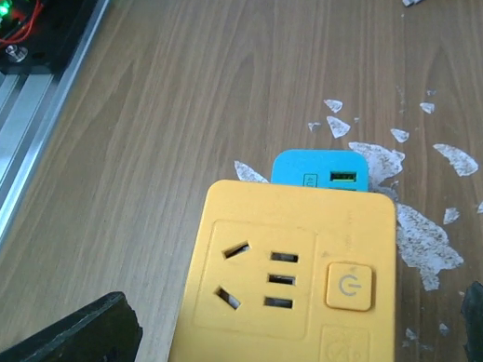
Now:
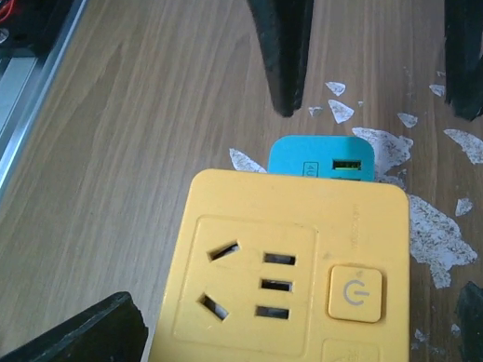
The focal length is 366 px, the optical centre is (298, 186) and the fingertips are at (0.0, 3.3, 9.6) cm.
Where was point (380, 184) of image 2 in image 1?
[373, 194]
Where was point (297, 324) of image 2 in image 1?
[299, 312]
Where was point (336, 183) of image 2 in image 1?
[333, 193]
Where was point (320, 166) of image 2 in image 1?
[319, 177]
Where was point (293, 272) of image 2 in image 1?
[296, 268]
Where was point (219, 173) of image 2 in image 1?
[231, 183]
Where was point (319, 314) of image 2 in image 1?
[318, 303]
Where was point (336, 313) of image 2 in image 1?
[333, 302]
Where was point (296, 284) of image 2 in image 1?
[298, 278]
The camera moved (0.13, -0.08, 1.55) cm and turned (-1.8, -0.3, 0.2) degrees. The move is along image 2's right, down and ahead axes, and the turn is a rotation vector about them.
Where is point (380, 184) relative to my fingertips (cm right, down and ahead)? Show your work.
Match in image 1: (373, 194)
Lens distortion: small
With the camera's turn undone = (373, 194) rotated by (1.8, 0.3, -0.2) degrees = (375, 182)
Disparity in x = 375 - 380 = -5 px, too small to triangulate
Depth by eye ≈ 9.6 cm
Right of the camera = (x - centre x) * depth / focal length = (380 - 298) * 9.6 / 366 = 2.2 cm
Down from the camera = (y - centre y) * depth / focal length = (184 - 186) * 9.6 / 366 = -0.1 cm
From the fingertips = (right, down, depth) - fingertips = (2.2, -0.1, 9.6) - (0.0, 3.3, 9.6) = (2.2, -3.4, 0.0) cm
If I closed now, would that point be between the fingertips? no
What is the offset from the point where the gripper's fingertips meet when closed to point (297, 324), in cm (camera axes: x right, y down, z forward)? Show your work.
Match in image 1: (299, 312)
Lens distortion: small
With the camera's turn undone = (299, 312) rotated by (1.8, 0.3, -0.2) degrees = (301, 299)
Disparity in y = 299 - 324 = -25 px
Pixels from centre = 299 - 186 = 113 px
Depth = (focal length * move down - pixels from centre * move ahead) / disparity = (366 * (-0.08) - 113 * 1.55) / (-25) = (-29.28 - 175.15) / (-25) = -204.43 / (-25) = 8.2 cm
Right of the camera = (x - centre x) * depth / focal length = (297 - 298) * 8.2 / 366 = 0.0 cm
Down from the camera = (y - centre y) * depth / focal length = (324 - 186) * 8.2 / 366 = 3.1 cm
From the fingertips = (right, down, depth) - fingertips = (0.0, 3.1, 8.2) - (0.0, 3.3, 9.6) = (0.0, -0.2, -1.4) cm
If I closed now, would that point be between the fingertips? yes
